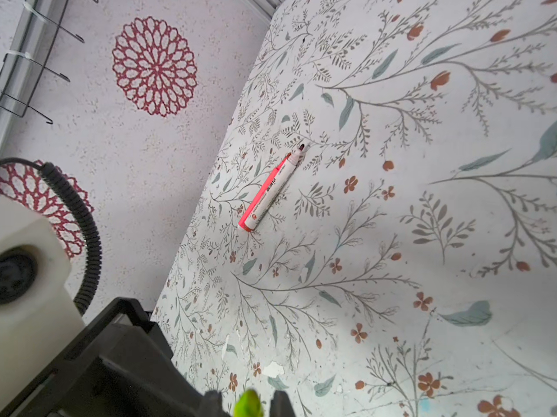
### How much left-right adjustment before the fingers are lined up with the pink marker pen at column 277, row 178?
right by 4.4 cm

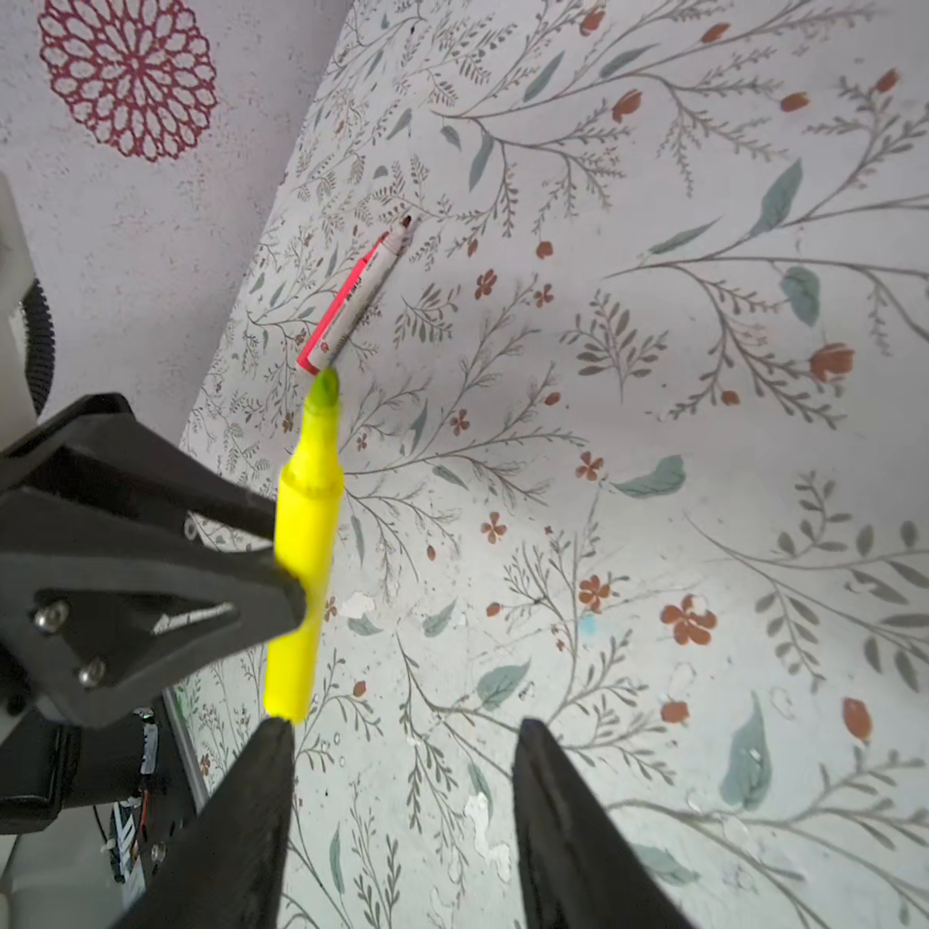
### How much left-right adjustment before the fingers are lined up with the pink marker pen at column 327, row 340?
left by 5.3 cm

